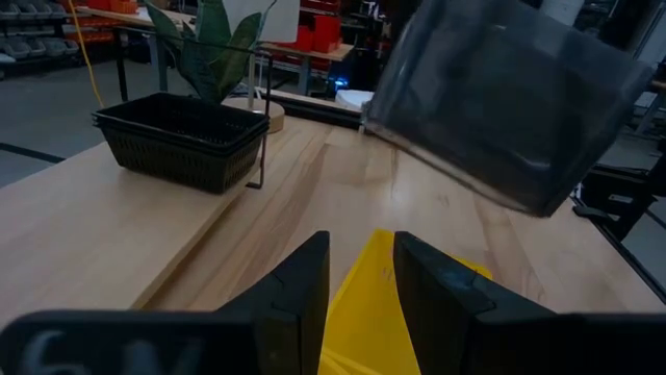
Q: how far are the fingertips from the yellow basket at <366, 348>? 0.21 m
